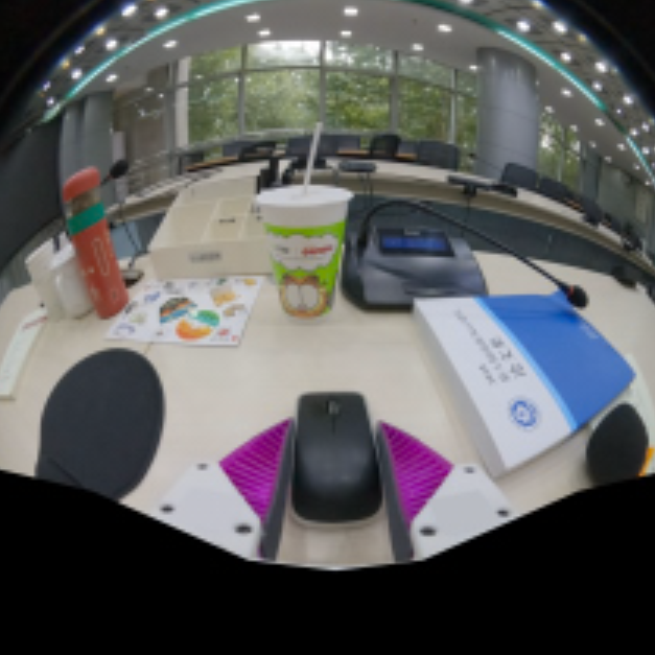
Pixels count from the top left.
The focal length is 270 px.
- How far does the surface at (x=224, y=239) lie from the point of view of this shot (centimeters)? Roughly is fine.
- about 37 centimeters
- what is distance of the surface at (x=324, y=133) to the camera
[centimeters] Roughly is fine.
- about 386 centimeters
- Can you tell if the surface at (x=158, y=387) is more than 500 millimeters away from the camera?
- no
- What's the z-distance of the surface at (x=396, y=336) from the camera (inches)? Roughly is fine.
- about 11 inches
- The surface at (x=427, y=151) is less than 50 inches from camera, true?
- no
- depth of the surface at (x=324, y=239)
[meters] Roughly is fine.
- about 0.24 meters
